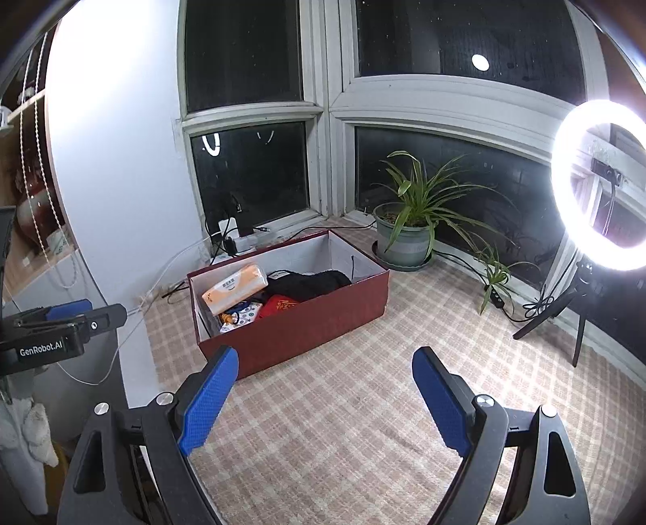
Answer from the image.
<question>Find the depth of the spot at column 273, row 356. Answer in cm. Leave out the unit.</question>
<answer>35.4</answer>
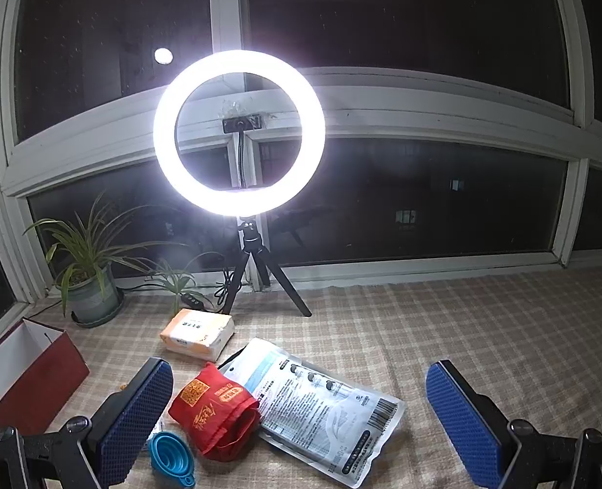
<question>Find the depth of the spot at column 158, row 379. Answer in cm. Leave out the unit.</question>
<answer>9.1</answer>
